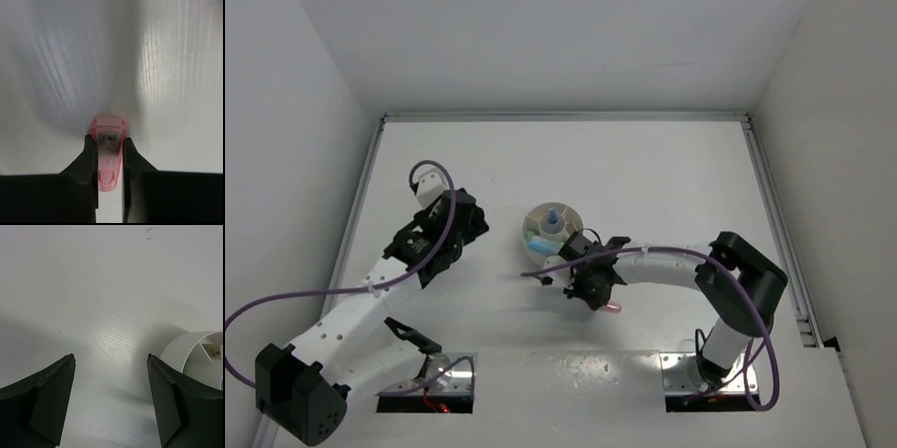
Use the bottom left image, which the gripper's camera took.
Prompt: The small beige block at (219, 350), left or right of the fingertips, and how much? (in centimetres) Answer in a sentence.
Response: Centering the tool tip on the small beige block at (219, 350) calls for a sideways translation of 16.0 centimetres right.

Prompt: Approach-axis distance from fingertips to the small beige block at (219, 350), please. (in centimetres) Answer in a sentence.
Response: The along-axis distance from the fingertips to the small beige block at (219, 350) works out to 7.7 centimetres.

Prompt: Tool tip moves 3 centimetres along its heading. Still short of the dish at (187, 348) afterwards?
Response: Yes.

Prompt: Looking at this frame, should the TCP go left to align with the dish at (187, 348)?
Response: No.

